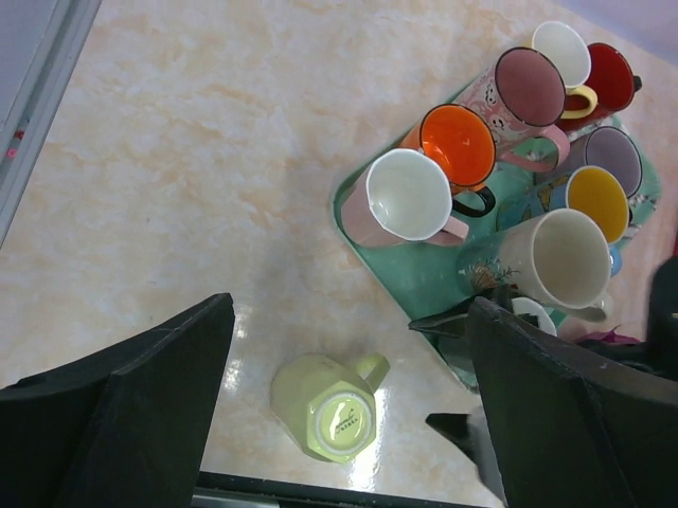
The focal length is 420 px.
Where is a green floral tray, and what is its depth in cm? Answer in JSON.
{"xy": [415, 272], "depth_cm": 47.9}
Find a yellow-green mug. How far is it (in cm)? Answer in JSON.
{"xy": [323, 406], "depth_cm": 31.7}
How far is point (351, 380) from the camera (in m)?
0.337
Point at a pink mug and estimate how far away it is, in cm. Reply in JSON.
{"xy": [519, 95], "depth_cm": 40.9}
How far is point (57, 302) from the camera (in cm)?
37.0
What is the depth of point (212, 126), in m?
0.434
